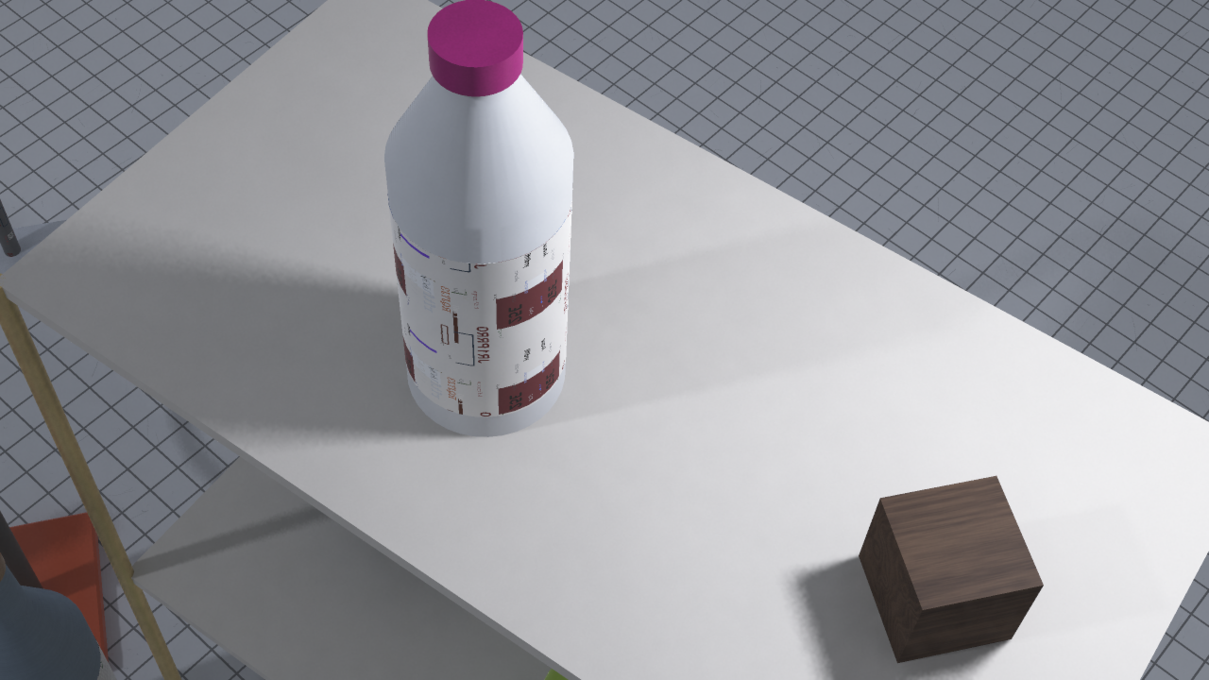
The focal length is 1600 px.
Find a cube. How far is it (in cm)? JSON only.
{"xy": [948, 569], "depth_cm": 56.1}
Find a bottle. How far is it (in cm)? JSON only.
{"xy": [481, 229], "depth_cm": 52.9}
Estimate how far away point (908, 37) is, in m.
1.557
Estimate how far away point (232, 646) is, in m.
0.869
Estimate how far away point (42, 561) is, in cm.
118.1
